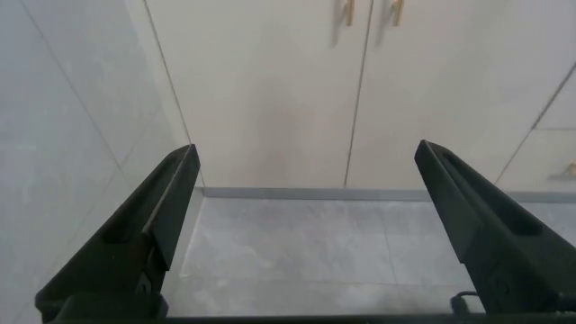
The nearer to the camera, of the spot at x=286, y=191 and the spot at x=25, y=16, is the spot at x=25, y=16.
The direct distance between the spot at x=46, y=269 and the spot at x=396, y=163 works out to 701 mm.
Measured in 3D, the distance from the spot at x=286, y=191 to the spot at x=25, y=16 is 687 mm.
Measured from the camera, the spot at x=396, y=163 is 729 mm away.
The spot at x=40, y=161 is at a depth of 355 mm.
